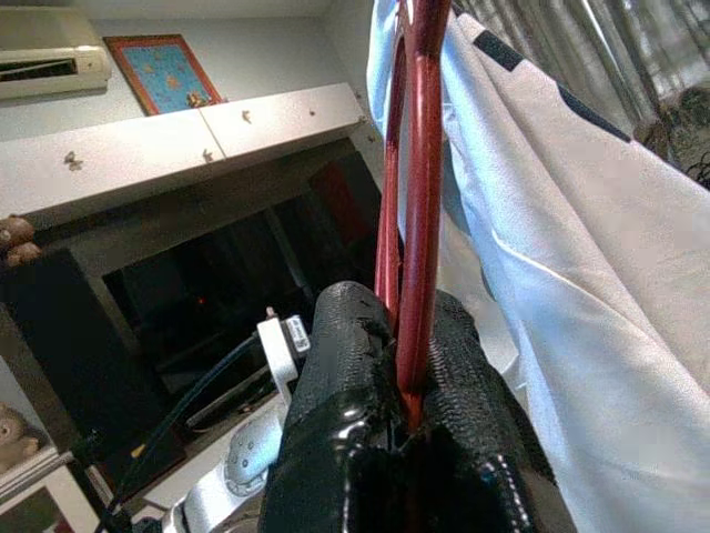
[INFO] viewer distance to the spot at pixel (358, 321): 7.1 cm
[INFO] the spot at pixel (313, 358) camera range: 6.7 cm
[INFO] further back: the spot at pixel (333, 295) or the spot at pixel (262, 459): the spot at pixel (262, 459)
